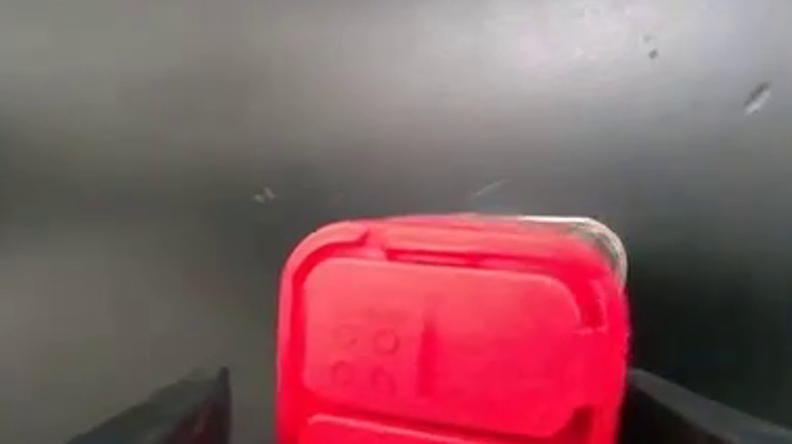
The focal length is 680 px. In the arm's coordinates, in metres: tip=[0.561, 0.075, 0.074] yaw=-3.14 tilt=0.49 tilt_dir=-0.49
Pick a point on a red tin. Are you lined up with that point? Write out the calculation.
Red tin: pixel (602, 382)
Where the gripper would land: (424, 393)
Offset right in the image ≈ 0.029 m
Offset up in the image ≈ 0.011 m
Image right, in the arm's axes = (cos(yaw), sin(yaw)) = (cos(-3.14), sin(-3.14)) = (-1.000, -0.002)
Image up, in the arm's axes = (-sin(yaw), cos(yaw)) = (0.002, -1.000)
Move = offset right · image right + offset up · image up = 0.029 · (-1.000, -0.002) + 0.011 · (0.002, -1.000) = (-0.029, -0.011) m
Target = tip + move = (0.561, 0.075) + (-0.029, -0.011) = (0.532, 0.064) m
Length of the move = √((-0.029)² + (-0.011)²) = 0.031 m
Lined up (within 0.02 m)? 0.031 ≥ 0.02, so no
